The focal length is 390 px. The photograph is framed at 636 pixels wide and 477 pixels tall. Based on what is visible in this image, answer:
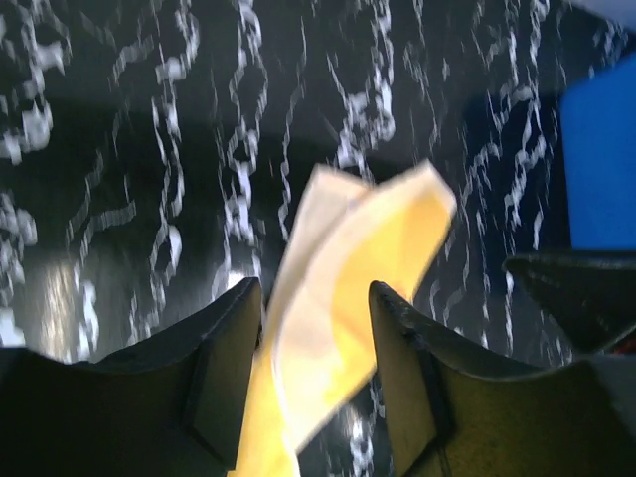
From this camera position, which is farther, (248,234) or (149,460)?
(248,234)

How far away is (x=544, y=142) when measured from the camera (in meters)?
0.462

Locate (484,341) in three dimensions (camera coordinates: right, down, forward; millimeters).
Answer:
(186, 112, 434)

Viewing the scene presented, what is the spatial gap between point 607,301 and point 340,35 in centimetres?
30.3

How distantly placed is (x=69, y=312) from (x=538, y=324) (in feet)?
1.604

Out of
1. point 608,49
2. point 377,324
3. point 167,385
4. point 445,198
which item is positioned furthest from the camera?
point 608,49

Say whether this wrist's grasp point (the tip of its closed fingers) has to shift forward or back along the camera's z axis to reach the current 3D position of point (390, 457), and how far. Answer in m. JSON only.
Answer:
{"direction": "back", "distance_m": 0.046}

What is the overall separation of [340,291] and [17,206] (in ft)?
0.852

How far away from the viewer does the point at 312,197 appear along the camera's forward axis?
351mm

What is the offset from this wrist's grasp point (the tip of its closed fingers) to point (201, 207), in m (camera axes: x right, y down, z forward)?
(-0.095, -0.048, 0.167)

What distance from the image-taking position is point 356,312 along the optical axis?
36.6 cm

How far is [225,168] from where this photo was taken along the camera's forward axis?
12.69 inches

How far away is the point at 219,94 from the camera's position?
0.318 meters

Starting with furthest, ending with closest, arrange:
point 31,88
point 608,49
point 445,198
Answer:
point 608,49, point 445,198, point 31,88

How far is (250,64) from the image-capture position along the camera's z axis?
1.074 ft

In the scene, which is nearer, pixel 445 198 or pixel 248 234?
pixel 248 234

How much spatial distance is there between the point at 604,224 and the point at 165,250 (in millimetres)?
459

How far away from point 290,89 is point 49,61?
0.593ft

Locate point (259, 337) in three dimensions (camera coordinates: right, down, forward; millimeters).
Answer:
(-52, 83, 336)

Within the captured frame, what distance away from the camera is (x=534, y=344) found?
0.465 meters

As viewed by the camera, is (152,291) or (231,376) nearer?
(231,376)

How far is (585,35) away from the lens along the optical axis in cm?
48.4

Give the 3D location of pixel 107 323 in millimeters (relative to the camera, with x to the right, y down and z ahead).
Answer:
(-161, 62, 292)

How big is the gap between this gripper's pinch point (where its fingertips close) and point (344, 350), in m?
0.226

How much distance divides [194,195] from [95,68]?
0.115 metres

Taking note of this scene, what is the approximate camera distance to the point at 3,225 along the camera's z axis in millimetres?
266

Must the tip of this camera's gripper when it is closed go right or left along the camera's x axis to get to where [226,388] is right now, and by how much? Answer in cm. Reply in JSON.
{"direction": "left", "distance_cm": 2.2}
